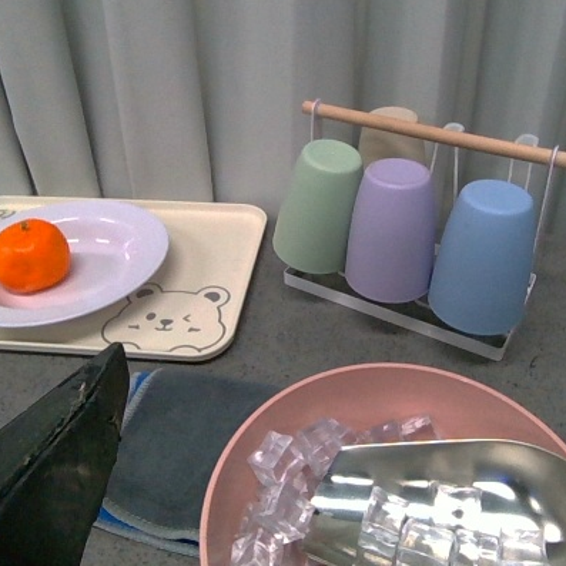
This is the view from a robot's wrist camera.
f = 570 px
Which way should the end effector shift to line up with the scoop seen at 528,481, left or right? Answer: Right.
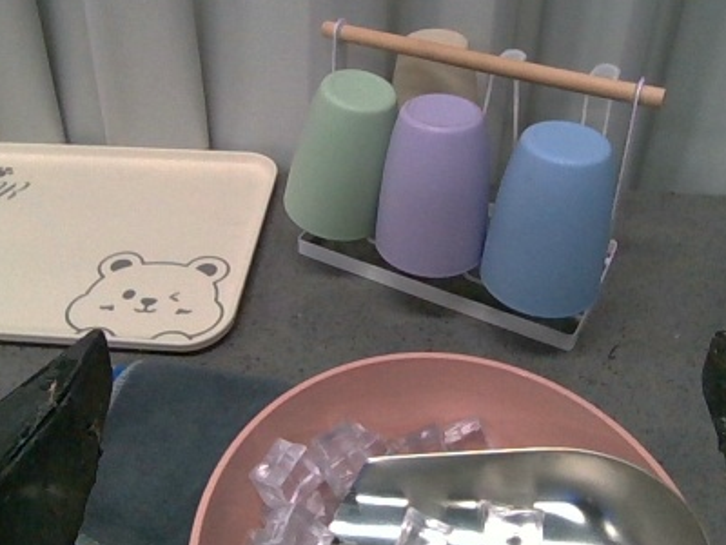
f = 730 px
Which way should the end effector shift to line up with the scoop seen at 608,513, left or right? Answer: Right.
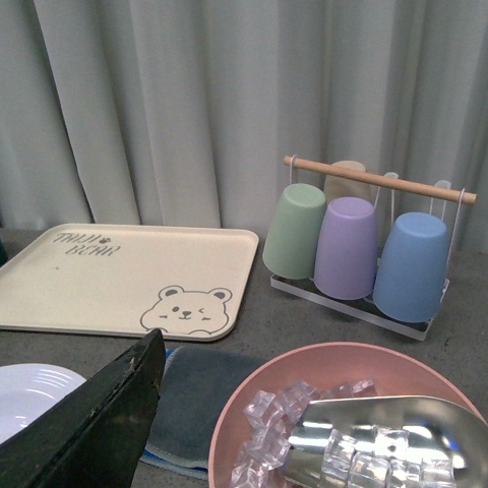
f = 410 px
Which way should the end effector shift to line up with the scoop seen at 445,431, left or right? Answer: Right.
